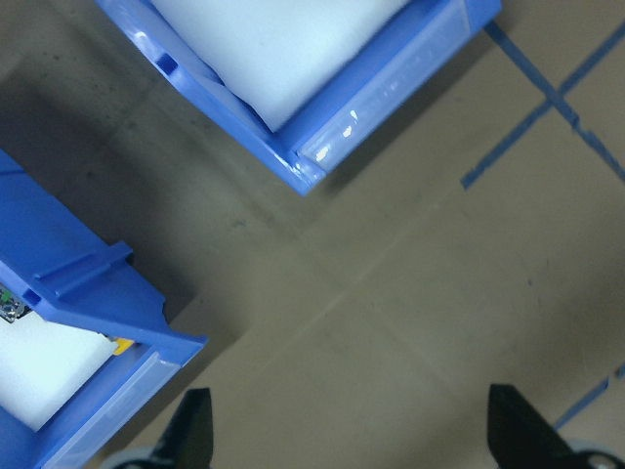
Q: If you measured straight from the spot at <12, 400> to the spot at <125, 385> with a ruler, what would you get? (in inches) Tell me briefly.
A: It comes to 6.2in.
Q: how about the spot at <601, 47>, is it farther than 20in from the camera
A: No.
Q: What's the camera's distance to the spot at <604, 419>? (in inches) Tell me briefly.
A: Maybe 17.1in.
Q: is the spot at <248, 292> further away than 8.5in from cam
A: Yes.
